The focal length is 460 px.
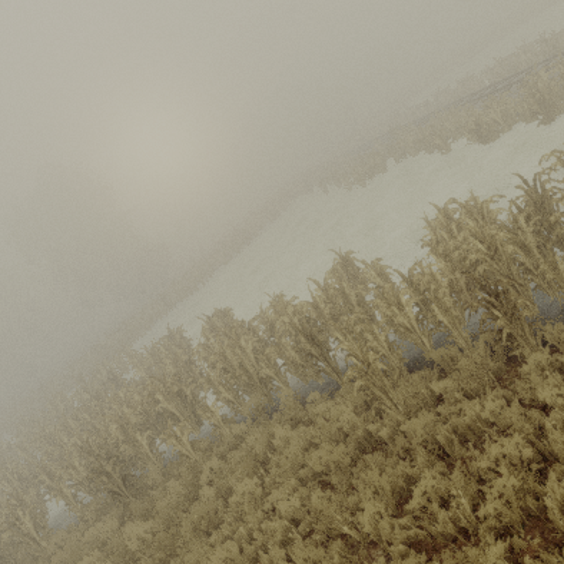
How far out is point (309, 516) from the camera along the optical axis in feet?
24.3

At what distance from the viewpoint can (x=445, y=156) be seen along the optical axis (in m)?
23.9

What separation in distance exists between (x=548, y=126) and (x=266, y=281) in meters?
15.5

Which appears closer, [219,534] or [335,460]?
[335,460]

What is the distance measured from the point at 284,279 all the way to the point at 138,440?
12.1m

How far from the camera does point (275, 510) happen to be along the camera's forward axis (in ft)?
26.2

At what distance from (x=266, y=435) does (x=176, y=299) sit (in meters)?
34.5

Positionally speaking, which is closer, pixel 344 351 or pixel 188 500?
pixel 188 500

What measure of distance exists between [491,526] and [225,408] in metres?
9.57

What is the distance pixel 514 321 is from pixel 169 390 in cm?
971

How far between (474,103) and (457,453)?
76.6 feet

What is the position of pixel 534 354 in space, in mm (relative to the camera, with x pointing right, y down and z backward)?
(3559, 999, -6507)

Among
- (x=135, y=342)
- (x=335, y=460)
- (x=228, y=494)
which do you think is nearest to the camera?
(x=335, y=460)

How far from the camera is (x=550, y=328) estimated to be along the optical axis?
6.55 meters

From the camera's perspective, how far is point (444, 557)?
5.18 metres

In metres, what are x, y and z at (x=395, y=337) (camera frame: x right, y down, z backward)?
(2.43, 1.15, -9.87)

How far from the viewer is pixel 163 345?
64.2ft

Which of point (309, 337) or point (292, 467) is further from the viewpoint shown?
point (309, 337)

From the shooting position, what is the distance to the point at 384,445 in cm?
781

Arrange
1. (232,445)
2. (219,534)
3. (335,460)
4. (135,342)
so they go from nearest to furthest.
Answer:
(335,460)
(219,534)
(232,445)
(135,342)
